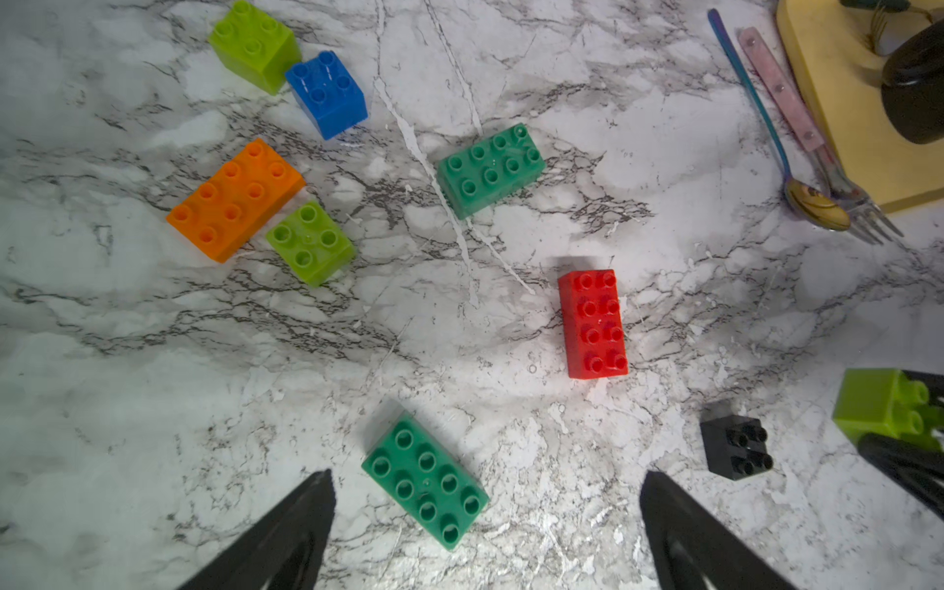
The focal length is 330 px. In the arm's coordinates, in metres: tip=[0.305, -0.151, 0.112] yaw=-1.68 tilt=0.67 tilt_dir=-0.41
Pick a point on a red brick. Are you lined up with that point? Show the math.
Red brick: at (592, 325)
Spot straight below the gripper: (442, 423)
Offset right in the picture ≈ 0.088 m
Offset up in the picture ≈ 0.054 m
Picture right, in the arm's axes = (cos(yaw), sin(yaw)) = (cos(-1.68), sin(-1.68)) = (-0.109, -0.994)
Picture up, in the arm's axes = (-sin(yaw), cos(yaw)) = (0.994, -0.109)
Move = offset right · picture right + offset up · picture up = 0.088 · (-0.109, -0.994) + 0.054 · (0.994, -0.109) = (0.044, -0.093) m
Goal = tip + move = (0.305, -0.151) + (0.044, -0.093) = (0.349, -0.244) m
Length of the move = √(0.044² + (-0.093)²) = 0.103 m
Lined up (within 0.02 m)? 0.103 ≥ 0.02, so no
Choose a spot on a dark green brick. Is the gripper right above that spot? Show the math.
Dark green brick: at (425, 480)
Spot straight below the gripper: (442, 423)
Offset right in the picture ≈ -0.011 m
Offset up in the picture ≈ -0.023 m
Picture right, in the arm's axes = (cos(yaw), sin(yaw)) = (cos(-1.68), sin(-1.68)) = (-0.109, -0.994)
Picture up, in the arm's axes = (-sin(yaw), cos(yaw)) = (0.994, -0.109)
Move = offset right · picture right + offset up · picture up = -0.011 · (-0.109, -0.994) + (-0.023) · (0.994, -0.109) = (-0.022, 0.013) m
Goal = tip + move = (0.305, -0.151) + (-0.022, 0.013) = (0.283, -0.138) m
Length of the move = √((-0.022)² + 0.013²) = 0.026 m
Lined up (within 0.02 m)? 0.026 ≥ 0.02, so no
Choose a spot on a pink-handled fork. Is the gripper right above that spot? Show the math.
Pink-handled fork: at (797, 107)
Spot straight below the gripper: (442, 423)
Offset right in the picture ≈ 0.294 m
Offset up in the picture ≈ 0.232 m
Picture right, in the arm's axes = (cos(yaw), sin(yaw)) = (cos(-1.68), sin(-1.68)) = (-0.109, -0.994)
Picture up, in the arm's axes = (-sin(yaw), cos(yaw)) = (0.994, -0.109)
Move = offset right · picture right + offset up · picture up = 0.294 · (-0.109, -0.994) + 0.232 · (0.994, -0.109) = (0.199, -0.318) m
Goal = tip + move = (0.305, -0.151) + (0.199, -0.318) = (0.504, -0.469) m
Length of the move = √(0.199² + (-0.318)²) = 0.375 m
Lined up (within 0.02 m)? 0.375 ≥ 0.02, so no
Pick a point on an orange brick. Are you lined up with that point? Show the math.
Orange brick: at (235, 199)
Spot straight below the gripper: (442, 423)
Offset right in the picture ≈ -0.115 m
Offset up in the picture ≈ 0.115 m
Picture right, in the arm's axes = (cos(yaw), sin(yaw)) = (cos(-1.68), sin(-1.68)) = (-0.109, -0.994)
Picture up, in the arm's axes = (-sin(yaw), cos(yaw)) = (0.994, -0.109)
Move = offset right · picture right + offset up · picture up = -0.115 · (-0.109, -0.994) + 0.115 · (0.994, -0.109) = (0.127, 0.102) m
Goal = tip + move = (0.305, -0.151) + (0.127, 0.102) = (0.432, -0.049) m
Length of the move = √(0.127² + 0.102²) = 0.163 m
Lined up (within 0.02 m)? 0.163 ≥ 0.02, so no
